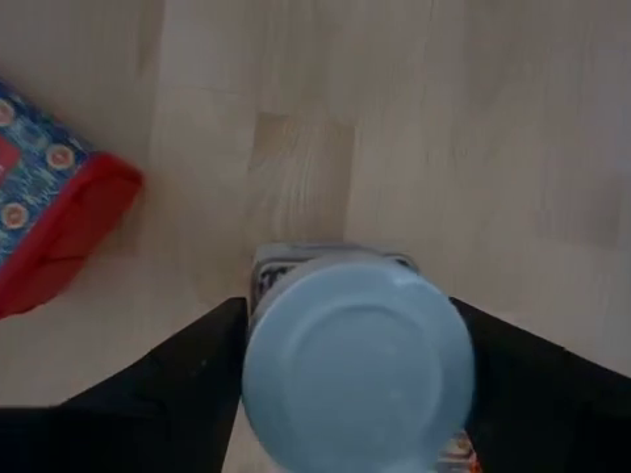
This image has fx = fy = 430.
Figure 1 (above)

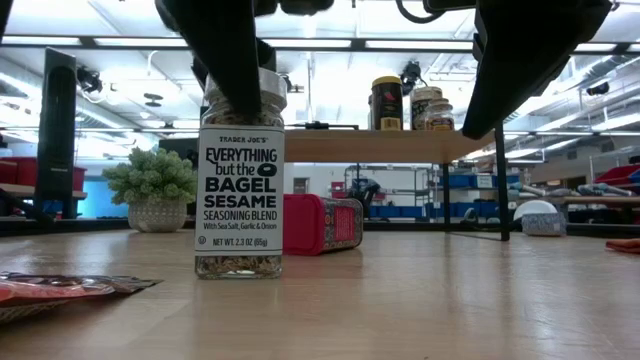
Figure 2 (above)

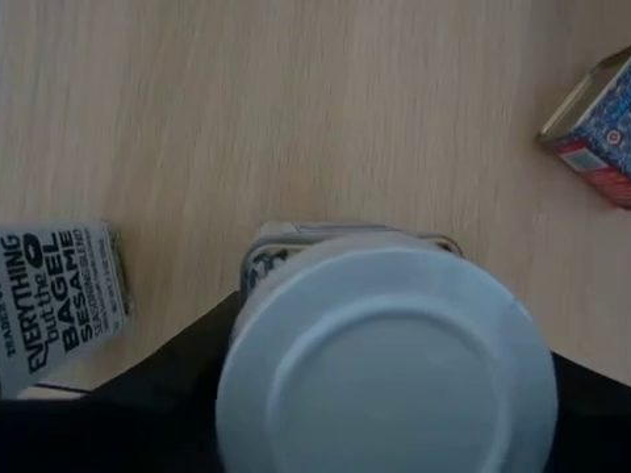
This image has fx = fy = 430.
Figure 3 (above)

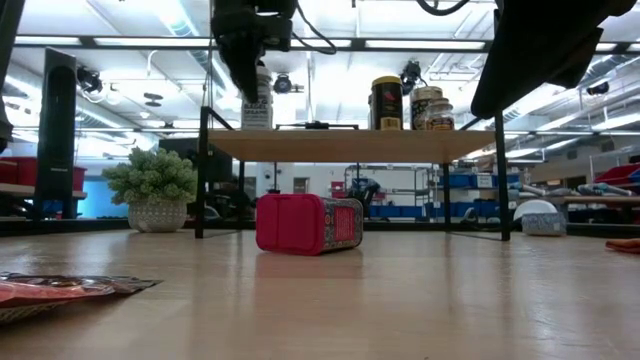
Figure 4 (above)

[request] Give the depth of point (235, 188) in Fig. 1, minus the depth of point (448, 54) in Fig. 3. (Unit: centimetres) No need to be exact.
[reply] -12 centimeters.
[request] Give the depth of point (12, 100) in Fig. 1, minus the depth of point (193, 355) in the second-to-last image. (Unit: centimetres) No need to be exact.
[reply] 5 centimeters.
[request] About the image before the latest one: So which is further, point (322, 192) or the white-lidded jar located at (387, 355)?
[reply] Point (322, 192).
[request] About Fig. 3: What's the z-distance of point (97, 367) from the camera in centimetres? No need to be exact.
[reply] 16 centimeters.
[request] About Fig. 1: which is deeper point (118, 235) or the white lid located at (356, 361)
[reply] Point (118, 235).
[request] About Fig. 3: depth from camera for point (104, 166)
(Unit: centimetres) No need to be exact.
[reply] 16 centimeters.
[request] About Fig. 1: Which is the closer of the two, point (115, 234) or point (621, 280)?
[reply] Point (115, 234).
